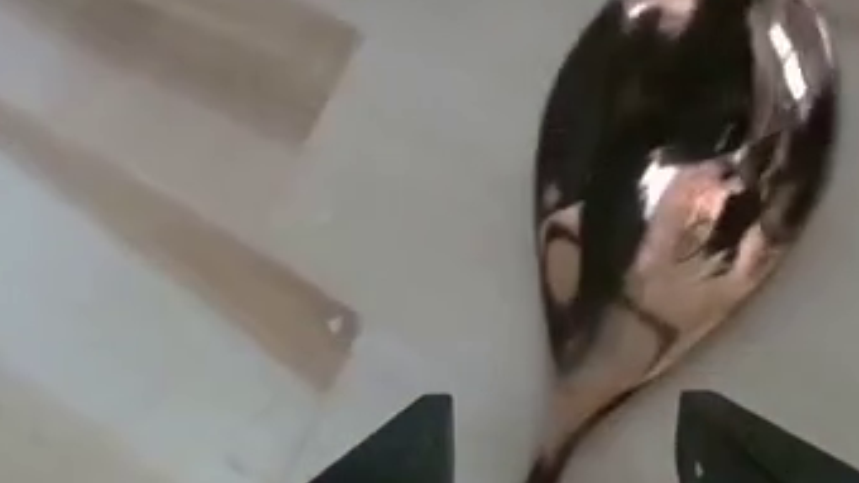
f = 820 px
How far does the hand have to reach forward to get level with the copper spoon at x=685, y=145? Around 1.6 centimeters.
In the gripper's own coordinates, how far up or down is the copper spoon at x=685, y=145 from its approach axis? 3.5 centimeters up.
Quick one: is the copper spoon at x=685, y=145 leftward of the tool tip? Nope.
